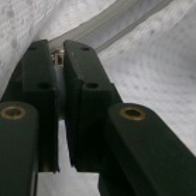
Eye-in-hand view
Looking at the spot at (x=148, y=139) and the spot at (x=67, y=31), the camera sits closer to the spot at (x=148, y=139).
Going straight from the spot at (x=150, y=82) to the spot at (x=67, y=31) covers 0.056 meters.
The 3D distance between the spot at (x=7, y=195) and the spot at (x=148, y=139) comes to 0.033 meters.
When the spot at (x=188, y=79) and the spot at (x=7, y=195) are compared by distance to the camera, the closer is the spot at (x=7, y=195).
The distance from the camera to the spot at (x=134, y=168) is 0.065 meters.
